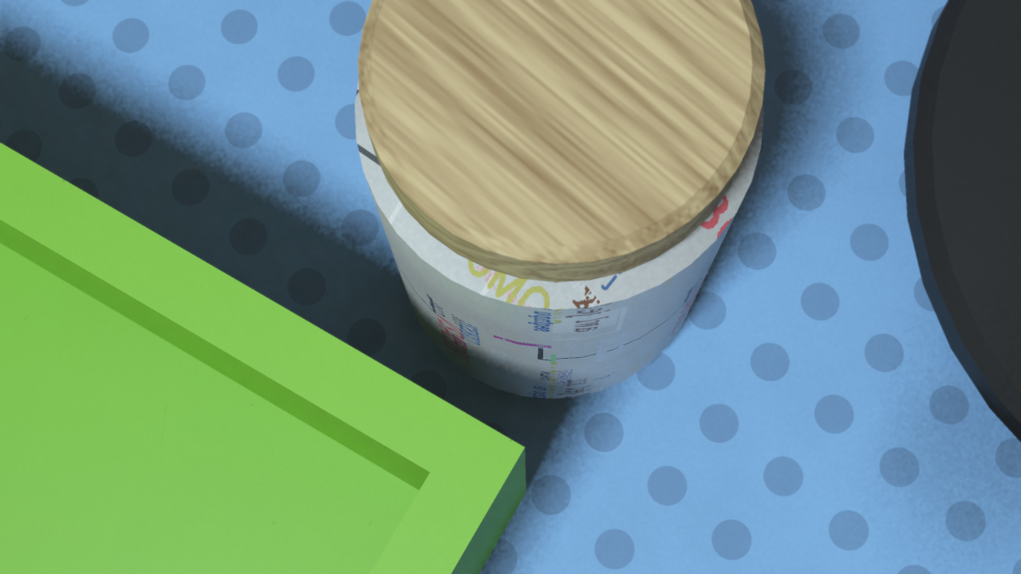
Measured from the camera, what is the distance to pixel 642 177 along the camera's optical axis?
0.677ft

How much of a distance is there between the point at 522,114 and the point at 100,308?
13.8cm

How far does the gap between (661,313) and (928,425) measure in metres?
0.086

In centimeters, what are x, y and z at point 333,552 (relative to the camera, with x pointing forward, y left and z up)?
(30.3, 3.4, -5.1)

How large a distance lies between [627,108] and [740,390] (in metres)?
0.117

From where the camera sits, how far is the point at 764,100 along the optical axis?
1.068ft

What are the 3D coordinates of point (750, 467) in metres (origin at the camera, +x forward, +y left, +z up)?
(0.309, -0.047, -0.036)

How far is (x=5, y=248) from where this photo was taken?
31.7cm

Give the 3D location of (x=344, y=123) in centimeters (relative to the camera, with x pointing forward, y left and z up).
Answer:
(32.6, 3.5, 3.4)

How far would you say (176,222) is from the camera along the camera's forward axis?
12.65 inches

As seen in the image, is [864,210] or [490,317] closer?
[490,317]

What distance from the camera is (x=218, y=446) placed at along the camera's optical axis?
1.011 ft

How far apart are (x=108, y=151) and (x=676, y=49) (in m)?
0.156

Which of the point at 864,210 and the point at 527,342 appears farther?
the point at 864,210

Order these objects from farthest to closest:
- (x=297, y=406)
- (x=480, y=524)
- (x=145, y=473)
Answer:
(x=145, y=473), (x=297, y=406), (x=480, y=524)

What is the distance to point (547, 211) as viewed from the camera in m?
0.205

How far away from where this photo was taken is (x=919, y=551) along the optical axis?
0.305 metres

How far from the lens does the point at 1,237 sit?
29.3cm

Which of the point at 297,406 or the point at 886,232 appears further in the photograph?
the point at 886,232

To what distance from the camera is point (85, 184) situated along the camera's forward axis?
1.061 ft

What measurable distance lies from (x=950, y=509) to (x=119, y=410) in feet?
0.542

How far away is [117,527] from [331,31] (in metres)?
0.111

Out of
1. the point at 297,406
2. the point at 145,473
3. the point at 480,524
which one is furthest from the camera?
the point at 145,473
